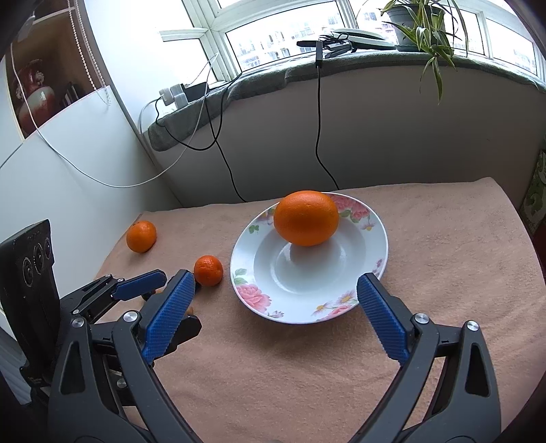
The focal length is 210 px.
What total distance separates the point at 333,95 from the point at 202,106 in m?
0.281

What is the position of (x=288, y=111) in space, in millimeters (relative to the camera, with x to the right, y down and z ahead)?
(29, -204, 380)

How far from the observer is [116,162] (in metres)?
0.444

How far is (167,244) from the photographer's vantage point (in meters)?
0.371

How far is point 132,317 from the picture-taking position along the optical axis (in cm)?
6.4

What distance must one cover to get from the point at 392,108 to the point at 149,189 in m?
0.666

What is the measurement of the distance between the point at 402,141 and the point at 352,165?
0.125 metres

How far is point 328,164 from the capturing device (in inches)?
17.30

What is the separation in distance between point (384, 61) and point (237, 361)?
49.6cm

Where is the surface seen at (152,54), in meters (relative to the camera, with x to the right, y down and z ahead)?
(-0.439, -0.579, 0.487)

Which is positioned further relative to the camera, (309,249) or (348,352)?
(309,249)

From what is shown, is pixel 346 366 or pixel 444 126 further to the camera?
pixel 444 126

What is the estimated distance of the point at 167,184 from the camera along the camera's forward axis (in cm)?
62.4

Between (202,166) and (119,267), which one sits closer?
(119,267)

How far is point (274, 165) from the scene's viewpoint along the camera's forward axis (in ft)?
1.556

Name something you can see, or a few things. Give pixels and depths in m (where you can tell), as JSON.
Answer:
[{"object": "white flowered plate", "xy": [259, 293], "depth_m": 0.212}, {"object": "large orange", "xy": [306, 217], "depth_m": 0.220}, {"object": "white cabinet", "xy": [68, 191]}]

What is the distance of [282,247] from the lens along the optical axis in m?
0.271

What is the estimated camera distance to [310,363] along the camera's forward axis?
158 mm
